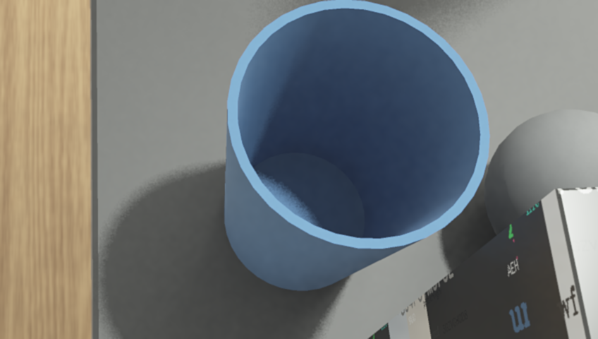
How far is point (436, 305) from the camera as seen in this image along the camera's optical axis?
0.315 meters

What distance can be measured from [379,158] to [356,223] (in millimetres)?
31

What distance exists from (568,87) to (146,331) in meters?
0.208

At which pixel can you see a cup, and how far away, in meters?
[347,142], 0.394 meters

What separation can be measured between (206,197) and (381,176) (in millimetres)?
67

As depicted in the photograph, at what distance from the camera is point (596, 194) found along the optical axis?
239mm

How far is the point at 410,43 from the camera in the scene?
13.27 inches

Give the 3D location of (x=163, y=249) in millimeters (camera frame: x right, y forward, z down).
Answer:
(-50, 387, 30)

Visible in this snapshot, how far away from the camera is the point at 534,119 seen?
39.0 centimetres

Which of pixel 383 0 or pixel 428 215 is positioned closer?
pixel 428 215

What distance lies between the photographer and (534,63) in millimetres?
450

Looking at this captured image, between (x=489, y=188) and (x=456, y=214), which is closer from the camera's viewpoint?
(x=456, y=214)

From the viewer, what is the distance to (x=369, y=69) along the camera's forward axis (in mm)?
355

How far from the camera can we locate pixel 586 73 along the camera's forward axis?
0.454 meters

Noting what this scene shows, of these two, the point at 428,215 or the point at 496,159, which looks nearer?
the point at 428,215

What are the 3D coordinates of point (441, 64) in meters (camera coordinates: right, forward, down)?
(0.046, 0.334, -0.033)

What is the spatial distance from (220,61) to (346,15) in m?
0.100

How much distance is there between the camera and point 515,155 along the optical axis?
37.9 cm
